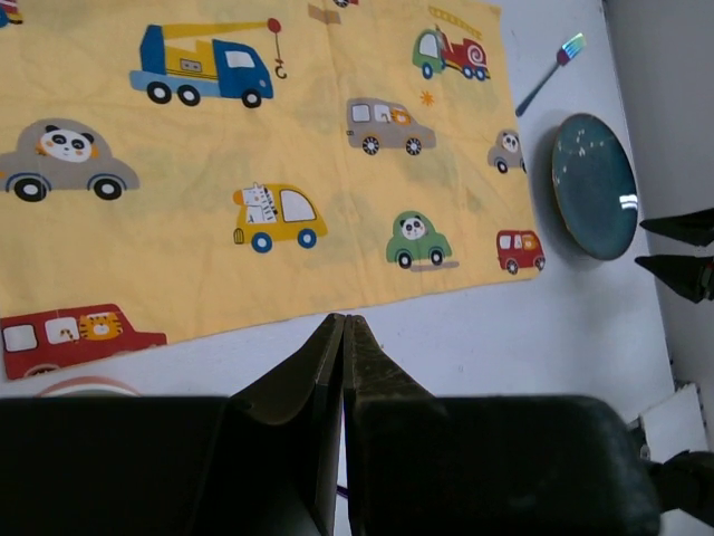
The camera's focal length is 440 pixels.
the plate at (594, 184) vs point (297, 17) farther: plate at (594, 184)
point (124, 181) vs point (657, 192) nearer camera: point (124, 181)
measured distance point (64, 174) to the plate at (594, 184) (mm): 661
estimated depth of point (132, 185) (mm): 326
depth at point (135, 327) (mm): 317
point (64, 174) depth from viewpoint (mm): 304
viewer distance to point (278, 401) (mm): 76
